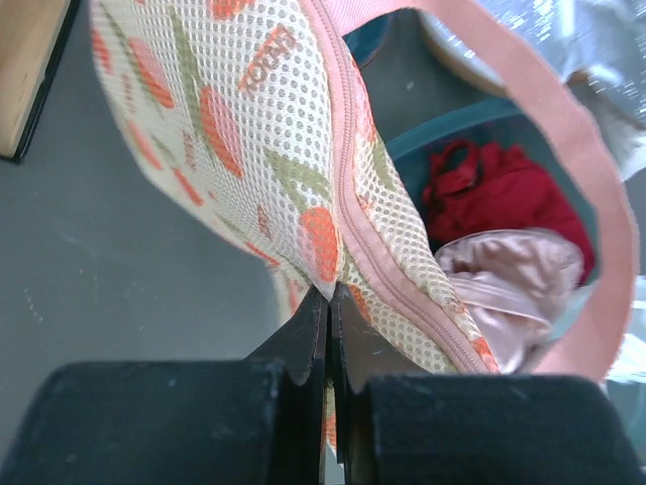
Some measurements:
depth to the surface at <420, 349> ... 5.3 inches
the surface at <27, 161> compared to the surface at <352, 167>, nearer ... the surface at <352, 167>
nearer of the surface at <410, 329> and the surface at <567, 246> ... the surface at <410, 329>
measured distance the surface at <410, 329> to the surface at <352, 167> ... 2.4 inches
the surface at <554, 263> camera distance ... 12.5 inches
viewer distance to the surface at <476, 304> ... 11.0 inches
